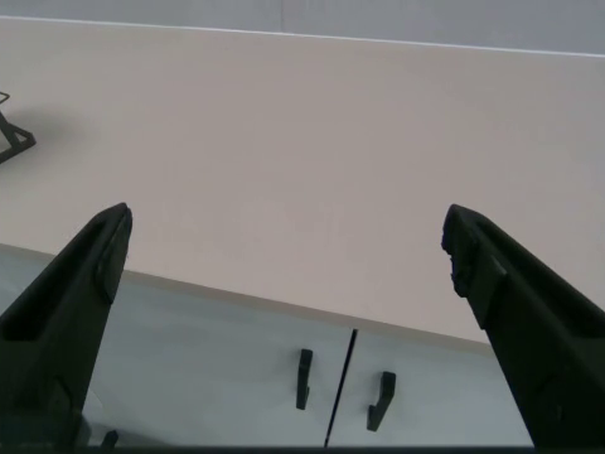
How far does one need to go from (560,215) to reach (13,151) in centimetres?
54.9

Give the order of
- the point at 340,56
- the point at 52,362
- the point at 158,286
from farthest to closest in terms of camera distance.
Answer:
the point at 340,56, the point at 158,286, the point at 52,362

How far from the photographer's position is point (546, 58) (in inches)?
23.60

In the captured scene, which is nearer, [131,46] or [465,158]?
[465,158]

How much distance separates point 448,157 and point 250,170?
0.205m

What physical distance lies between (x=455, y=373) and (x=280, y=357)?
6.33 inches

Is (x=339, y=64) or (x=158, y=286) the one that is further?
(x=339, y=64)

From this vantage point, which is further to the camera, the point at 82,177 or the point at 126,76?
the point at 126,76

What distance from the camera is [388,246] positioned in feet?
1.169

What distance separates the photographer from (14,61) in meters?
0.560

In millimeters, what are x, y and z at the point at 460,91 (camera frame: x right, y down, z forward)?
(194, -168, 530)

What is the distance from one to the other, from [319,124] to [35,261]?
320 millimetres

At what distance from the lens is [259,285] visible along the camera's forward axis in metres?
0.328

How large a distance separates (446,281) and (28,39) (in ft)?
2.302

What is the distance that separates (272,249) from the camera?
347mm

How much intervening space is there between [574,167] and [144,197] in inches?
16.86

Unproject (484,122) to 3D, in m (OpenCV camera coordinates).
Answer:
(0.203, -0.117, 0.485)

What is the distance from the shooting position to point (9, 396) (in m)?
0.057

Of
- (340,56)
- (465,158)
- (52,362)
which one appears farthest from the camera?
(340,56)

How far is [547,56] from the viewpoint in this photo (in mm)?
605

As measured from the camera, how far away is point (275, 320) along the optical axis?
36.9cm

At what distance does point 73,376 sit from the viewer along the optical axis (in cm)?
7.7

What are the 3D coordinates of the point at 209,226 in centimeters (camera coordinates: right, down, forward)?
(-8.3, 0.0, 36.0)
